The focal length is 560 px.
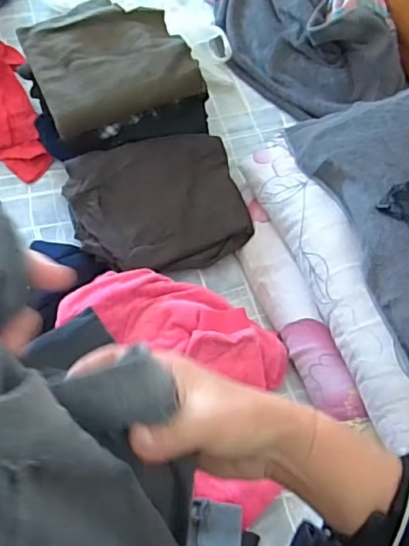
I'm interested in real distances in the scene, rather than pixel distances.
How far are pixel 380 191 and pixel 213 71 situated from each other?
23.08 inches

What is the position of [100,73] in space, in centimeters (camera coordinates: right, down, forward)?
(-19.0, -36.1, 99.0)

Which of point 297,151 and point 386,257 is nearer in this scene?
point 386,257

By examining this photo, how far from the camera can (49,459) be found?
0.759ft

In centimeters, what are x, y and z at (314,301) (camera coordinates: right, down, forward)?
(17.5, 4.4, 91.4)

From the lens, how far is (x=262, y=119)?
1.253 m

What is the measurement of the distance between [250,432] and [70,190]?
2.598 ft

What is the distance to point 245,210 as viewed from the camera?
3.444 ft

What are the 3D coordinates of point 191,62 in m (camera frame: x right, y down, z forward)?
(-0.023, -0.382, 1.001)

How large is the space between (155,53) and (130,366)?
0.851 meters

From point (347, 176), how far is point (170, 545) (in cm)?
68.5

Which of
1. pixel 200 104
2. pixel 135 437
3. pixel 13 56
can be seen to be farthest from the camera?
pixel 13 56

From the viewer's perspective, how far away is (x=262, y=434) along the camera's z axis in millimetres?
311

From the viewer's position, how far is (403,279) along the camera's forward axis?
0.808 m

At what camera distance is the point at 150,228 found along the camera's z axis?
1008mm

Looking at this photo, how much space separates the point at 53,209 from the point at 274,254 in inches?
16.93

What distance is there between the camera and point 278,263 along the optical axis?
3.212ft

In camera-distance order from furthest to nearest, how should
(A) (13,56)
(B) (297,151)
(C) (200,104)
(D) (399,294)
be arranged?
(A) (13,56) > (C) (200,104) > (B) (297,151) > (D) (399,294)

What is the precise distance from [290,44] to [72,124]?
1.871 ft

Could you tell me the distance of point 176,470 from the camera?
34.0 cm

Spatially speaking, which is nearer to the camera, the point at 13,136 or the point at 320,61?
the point at 13,136

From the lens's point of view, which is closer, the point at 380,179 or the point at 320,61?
the point at 380,179

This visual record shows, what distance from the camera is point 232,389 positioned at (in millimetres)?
326
